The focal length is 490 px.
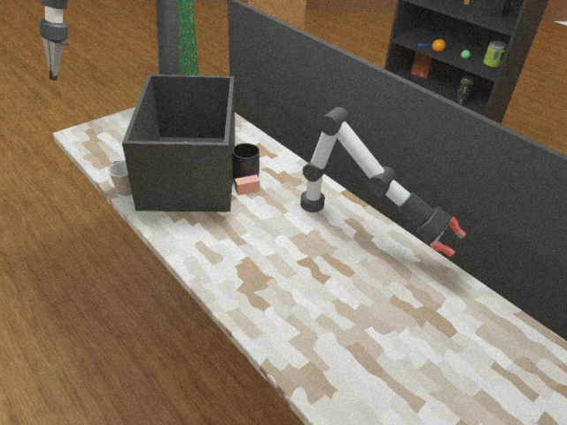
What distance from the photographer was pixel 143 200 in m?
1.32

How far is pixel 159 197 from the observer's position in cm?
132.1

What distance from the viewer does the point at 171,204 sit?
4.387 feet

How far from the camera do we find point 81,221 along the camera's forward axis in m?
2.30

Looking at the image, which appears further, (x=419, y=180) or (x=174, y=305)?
(x=174, y=305)

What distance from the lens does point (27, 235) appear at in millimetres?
2214

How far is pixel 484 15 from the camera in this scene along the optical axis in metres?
2.18

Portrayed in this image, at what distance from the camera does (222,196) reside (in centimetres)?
132.6

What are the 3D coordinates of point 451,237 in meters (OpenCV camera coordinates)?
(0.489, 0.074, 1.436)

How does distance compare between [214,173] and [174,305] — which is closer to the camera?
[214,173]

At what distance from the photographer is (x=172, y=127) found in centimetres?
160.3

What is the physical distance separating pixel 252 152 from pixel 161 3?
0.50 metres

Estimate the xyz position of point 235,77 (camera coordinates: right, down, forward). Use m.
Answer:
(-0.194, -0.541, 1.970)

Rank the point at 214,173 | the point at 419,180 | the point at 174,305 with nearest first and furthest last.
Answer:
the point at 214,173 < the point at 419,180 < the point at 174,305

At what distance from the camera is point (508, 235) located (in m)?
1.28

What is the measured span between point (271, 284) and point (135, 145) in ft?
1.57

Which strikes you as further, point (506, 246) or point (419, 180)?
point (419, 180)

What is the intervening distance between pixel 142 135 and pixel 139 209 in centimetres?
20.7

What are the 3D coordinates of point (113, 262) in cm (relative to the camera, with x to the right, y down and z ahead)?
(-73.0, 21.5, 211.4)

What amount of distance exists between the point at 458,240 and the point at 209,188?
725 mm

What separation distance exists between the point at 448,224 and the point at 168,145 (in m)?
0.71

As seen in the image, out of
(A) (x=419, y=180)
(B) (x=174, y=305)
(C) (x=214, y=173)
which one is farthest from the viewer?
(B) (x=174, y=305)

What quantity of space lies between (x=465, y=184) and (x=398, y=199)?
265 millimetres
